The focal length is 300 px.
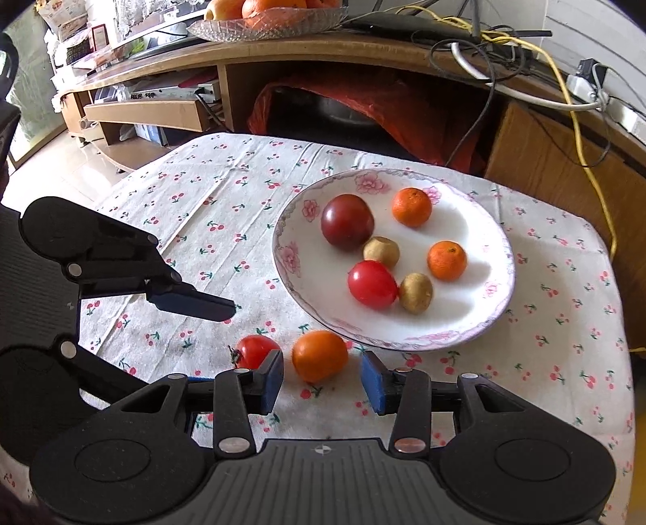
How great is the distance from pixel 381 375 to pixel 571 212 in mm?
330

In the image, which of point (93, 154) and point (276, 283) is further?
point (93, 154)

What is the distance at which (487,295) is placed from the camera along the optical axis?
0.185m

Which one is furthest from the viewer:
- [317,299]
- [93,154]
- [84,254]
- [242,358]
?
[93,154]

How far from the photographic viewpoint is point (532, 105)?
207mm

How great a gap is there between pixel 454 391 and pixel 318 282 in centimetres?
14.0

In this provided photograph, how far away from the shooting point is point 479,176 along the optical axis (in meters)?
0.403

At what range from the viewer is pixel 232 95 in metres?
0.388

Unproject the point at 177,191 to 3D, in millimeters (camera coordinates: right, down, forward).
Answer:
(-166, -104, 295)

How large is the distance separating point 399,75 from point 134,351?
482 millimetres

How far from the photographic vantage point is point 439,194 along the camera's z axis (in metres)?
0.248

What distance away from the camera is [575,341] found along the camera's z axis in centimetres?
17.5

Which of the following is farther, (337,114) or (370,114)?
(337,114)

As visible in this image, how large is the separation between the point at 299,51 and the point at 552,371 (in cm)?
40.5

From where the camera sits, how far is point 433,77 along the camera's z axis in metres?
0.374

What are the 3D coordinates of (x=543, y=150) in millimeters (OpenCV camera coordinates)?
(237, -146, 237)

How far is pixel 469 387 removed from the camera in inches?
3.10

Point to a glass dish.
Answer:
[226, 30]
